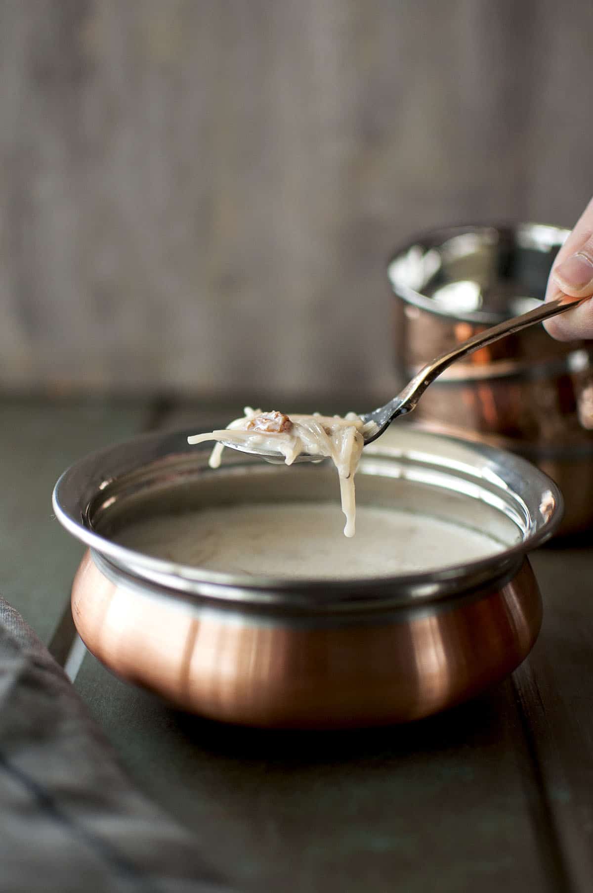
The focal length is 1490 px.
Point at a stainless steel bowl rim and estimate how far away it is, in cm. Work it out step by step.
Position in the image: (285, 589)
Endpoints: (56, 514), (546, 539)
Apparent size = √((546 − 56)² + (539 − 514)²) = 491 px
Actual size ≈ 14.5 cm
Depth = focal length × actual size ÷ apparent size = 1490 × 14.5 ÷ 491 = 44.0 cm
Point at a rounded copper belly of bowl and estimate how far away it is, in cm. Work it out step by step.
Position in the image: (308, 653)
Endpoints: (87, 646), (523, 656)
Apparent size = √((523 − 87)² + (656 − 646)²) = 436 px
Actual size ≈ 12.7 cm
Depth = focal length × actual size ÷ apparent size = 1490 × 12.7 ÷ 436 = 43.4 cm
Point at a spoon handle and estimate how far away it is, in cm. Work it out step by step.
Position in the image: (480, 342)
Endpoints: (394, 406), (590, 295)
Apparent size = √((590 − 394)² + (406 − 295)²) = 225 px
Actual size ≈ 7.7 cm
Depth = focal length × actual size ÷ apparent size = 1490 × 7.7 ÷ 225 = 51.0 cm
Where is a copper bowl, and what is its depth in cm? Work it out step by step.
Position in the image: (307, 617)
Endpoints: (75, 585), (536, 589)
Apparent size = √((536 − 75)² + (589 − 585)²) = 461 px
Actual size ≈ 13.7 cm
Depth = focal length × actual size ÷ apparent size = 1490 × 13.7 ÷ 461 = 44.3 cm
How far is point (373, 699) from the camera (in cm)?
43.2
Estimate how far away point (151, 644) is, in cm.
44.2
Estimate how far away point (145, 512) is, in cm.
54.6
